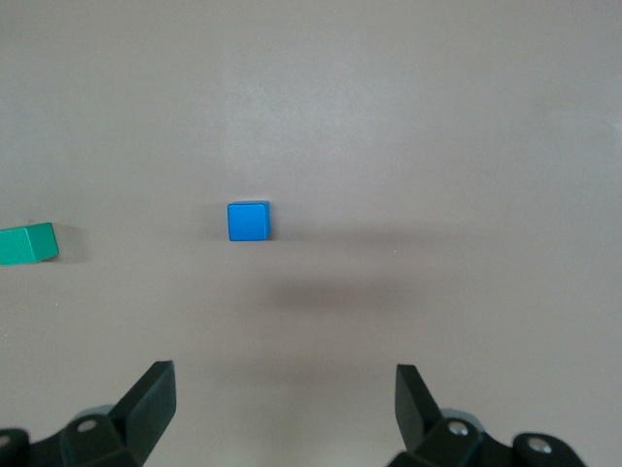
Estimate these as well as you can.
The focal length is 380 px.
Input: the blue block at pixel (247, 216) how wide
[1] 5 centimeters
[2] 3 centimeters
Output: [1] 5 centimeters
